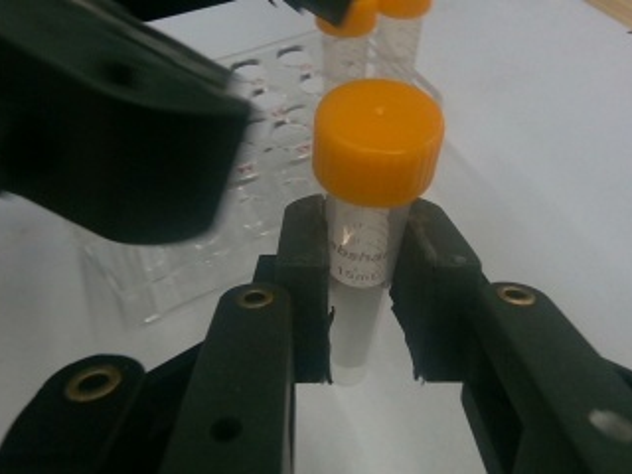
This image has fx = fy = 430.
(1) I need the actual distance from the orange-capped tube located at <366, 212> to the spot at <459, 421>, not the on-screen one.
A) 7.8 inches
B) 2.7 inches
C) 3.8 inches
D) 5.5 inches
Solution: D
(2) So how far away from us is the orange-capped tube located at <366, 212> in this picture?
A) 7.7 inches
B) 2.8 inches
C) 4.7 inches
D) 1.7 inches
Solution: B
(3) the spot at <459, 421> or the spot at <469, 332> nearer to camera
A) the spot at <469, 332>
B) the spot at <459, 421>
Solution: A
